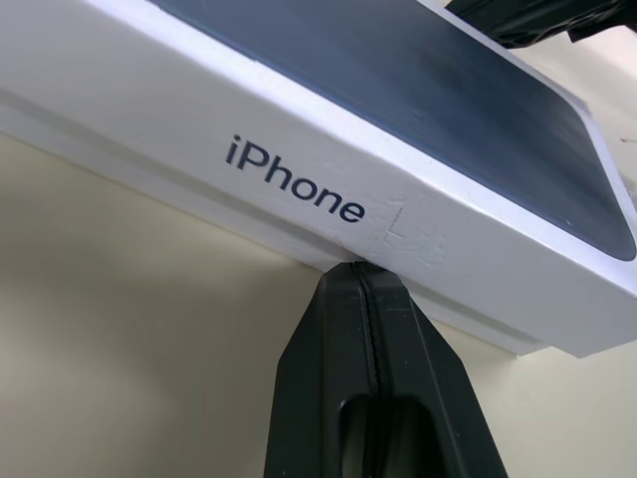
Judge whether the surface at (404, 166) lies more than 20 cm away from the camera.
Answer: no
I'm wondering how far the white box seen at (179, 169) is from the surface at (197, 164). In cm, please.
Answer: That's roughly 0.5 cm.
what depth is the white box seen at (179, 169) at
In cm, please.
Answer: I'd estimate 7.7 cm.
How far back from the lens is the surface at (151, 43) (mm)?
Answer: I'd say 58 mm.
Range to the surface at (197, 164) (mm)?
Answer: I'd estimate 74 mm.
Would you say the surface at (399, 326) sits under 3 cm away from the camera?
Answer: no
